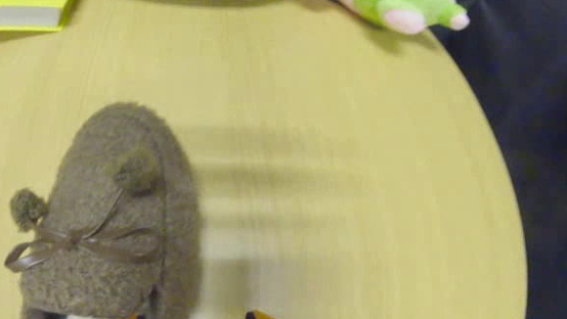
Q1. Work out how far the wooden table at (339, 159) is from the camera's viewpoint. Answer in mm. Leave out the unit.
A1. 257

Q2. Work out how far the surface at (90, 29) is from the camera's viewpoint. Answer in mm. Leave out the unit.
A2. 254

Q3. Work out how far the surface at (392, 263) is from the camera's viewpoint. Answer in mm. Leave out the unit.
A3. 230

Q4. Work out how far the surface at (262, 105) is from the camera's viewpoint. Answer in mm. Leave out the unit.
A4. 258

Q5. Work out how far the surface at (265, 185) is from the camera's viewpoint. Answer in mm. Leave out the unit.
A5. 224

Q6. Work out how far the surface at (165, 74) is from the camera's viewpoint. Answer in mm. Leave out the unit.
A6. 245

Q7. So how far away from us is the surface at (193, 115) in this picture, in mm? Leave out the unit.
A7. 235

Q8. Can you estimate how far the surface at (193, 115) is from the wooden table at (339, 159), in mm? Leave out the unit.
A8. 123

